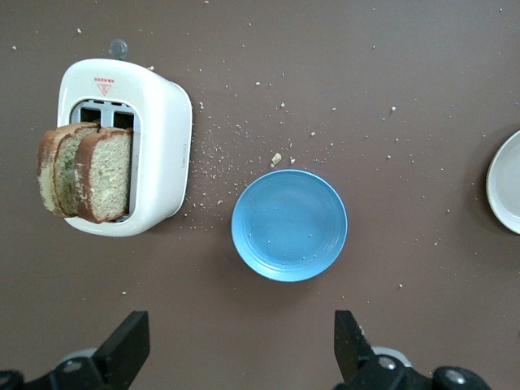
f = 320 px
Operator: If the camera had to face the bread slice at (103, 160) squarely, which way would it rotate, left or right?
Robot: left
Operator: Would pushing the bread slice at (103, 160) toward the gripper mean moving it rightward in the camera's view?
Robot: yes
